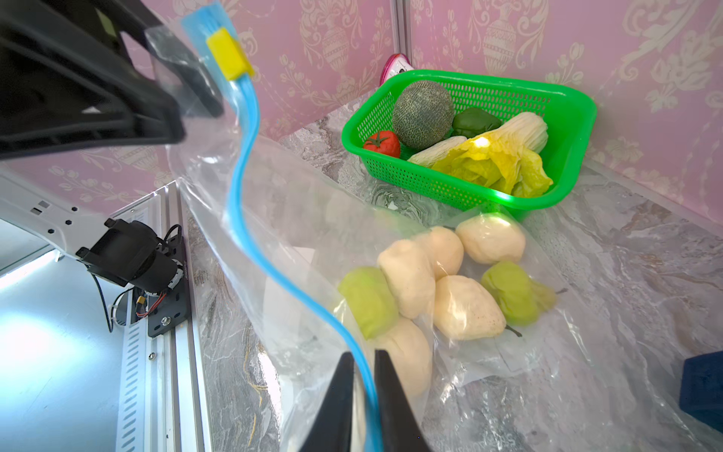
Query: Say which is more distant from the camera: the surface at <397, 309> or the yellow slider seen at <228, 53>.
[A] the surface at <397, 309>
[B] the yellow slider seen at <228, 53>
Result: A
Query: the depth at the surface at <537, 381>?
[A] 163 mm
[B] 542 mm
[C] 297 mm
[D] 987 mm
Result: C
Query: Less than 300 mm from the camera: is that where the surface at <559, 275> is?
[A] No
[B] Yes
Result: A
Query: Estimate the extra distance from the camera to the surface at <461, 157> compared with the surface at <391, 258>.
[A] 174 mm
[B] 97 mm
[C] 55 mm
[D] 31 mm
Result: B
